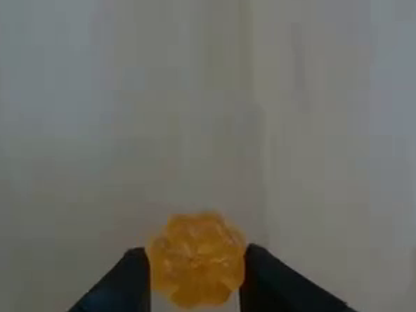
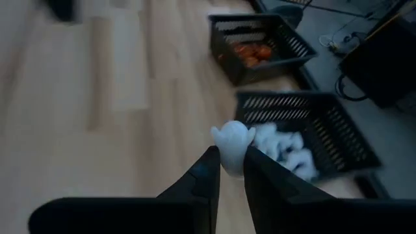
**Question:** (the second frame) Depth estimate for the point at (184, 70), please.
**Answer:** 304 mm

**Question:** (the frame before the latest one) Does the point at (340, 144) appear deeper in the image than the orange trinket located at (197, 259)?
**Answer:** yes

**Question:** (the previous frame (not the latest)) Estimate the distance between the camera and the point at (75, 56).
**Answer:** 118 mm

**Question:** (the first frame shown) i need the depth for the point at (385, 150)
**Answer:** 142 mm

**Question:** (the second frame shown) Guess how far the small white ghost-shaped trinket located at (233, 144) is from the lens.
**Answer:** 109 mm

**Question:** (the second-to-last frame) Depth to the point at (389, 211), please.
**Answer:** 142 mm

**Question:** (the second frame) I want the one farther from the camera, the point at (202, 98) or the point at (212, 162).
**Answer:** the point at (202, 98)

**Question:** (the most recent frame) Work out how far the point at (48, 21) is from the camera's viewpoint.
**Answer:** 283 mm

